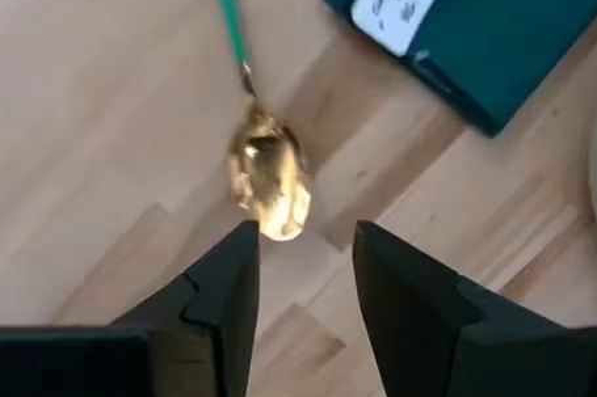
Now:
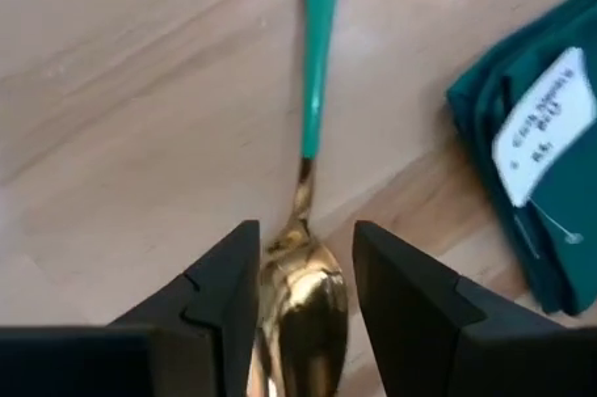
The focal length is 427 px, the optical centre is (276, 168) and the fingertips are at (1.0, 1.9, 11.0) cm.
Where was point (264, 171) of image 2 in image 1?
[223, 85]
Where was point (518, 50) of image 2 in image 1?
out of view
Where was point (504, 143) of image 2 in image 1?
[362, 13]
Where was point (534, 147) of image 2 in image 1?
[399, 10]
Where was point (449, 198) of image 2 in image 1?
[365, 70]
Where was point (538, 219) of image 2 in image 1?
[428, 60]
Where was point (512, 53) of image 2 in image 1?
out of view
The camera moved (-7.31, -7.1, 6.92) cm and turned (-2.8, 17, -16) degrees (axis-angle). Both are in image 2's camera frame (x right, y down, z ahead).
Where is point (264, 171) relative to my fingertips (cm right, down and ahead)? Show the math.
Same point in image 1: (223, 85)
Lens distortion: small
With the camera's turn undone = (223, 85) rotated by (2.8, -17, 16) degrees = (117, 25)
Disparity in x = 117 - 264 = -147 px
Pixels from centre = 117 - 276 = -159 px
Depth = (focal length * move right - pixels from centre * move ahead) / disparity = (427 * (-7.31) - (-159) * 6.92) / (-147) = (-3121.37 - (-1100.28)) / (-147) = -2021.09 / (-147) = 13.7 cm
Right of the camera = (x - centre x) * depth / focal length = (264 - 276) * 13.7 / 427 = -0.4 cm
Down from the camera = (y - centre y) * depth / focal length = (171 - 168) * 13.7 / 427 = 0.1 cm
Offset = (right, down, depth) - fingertips = (-0.4, 0.1, 13.7) - (1.0, 1.9, 11.0) = (-1.4, -1.8, 2.7) cm
Would the fingertips close on that exact spot? no
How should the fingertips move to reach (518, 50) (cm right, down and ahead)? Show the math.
Same point in image 1: out of view, so can't triangulate
Depth ≈ 14.3 cm
Right of the camera = (x - centre x) * depth / focal length = (518 - 276) * 14.3 / 427 = 8.1 cm
Down from the camera = (y - centre y) * depth / focal length = (50 - 168) * 14.3 / 427 = -4.0 cm
Offset = (right, down, depth) - fingertips = (8.1, -4.0, 14.3) - (1.0, 1.9, 11.0) = (7.1, -5.9, 3.3) cm
Would the fingertips close on that exact spot? no
